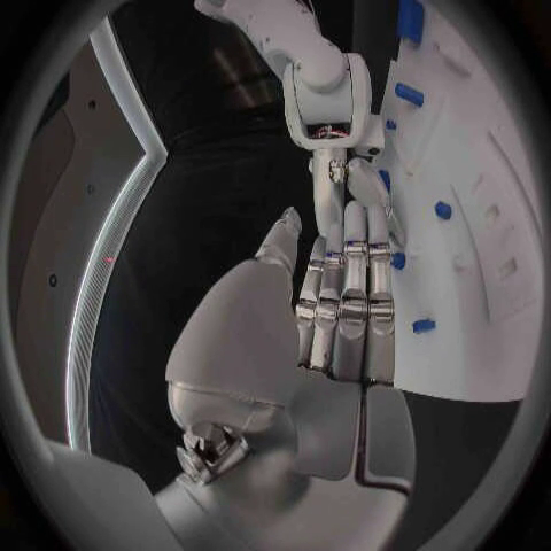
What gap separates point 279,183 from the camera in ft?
3.084

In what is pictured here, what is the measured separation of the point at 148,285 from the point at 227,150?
1060 mm

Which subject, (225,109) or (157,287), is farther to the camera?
(225,109)

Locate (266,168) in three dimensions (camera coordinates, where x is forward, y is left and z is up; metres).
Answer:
(1.002, 0.081, 0.613)

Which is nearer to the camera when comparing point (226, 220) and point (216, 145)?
point (226, 220)

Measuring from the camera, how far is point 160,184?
1191 millimetres

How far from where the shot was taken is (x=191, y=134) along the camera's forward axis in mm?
1226

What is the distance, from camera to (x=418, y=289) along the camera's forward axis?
159 millimetres

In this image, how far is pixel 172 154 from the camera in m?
1.348

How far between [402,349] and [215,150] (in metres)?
1.611

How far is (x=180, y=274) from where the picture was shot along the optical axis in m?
0.840

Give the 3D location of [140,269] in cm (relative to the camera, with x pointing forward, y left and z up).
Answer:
(89.0, 100.5, 4.9)

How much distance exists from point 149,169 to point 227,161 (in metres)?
0.871

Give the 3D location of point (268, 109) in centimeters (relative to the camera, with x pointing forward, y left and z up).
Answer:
(107.1, 9.0, 116.8)

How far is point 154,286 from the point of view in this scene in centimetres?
84.0

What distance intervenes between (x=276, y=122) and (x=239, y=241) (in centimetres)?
100.7

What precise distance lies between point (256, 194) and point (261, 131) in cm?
67.7

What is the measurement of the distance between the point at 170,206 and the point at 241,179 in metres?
0.625

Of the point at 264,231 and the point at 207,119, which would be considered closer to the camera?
the point at 264,231

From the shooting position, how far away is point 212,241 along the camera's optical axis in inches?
34.43

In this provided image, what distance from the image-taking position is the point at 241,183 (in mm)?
990
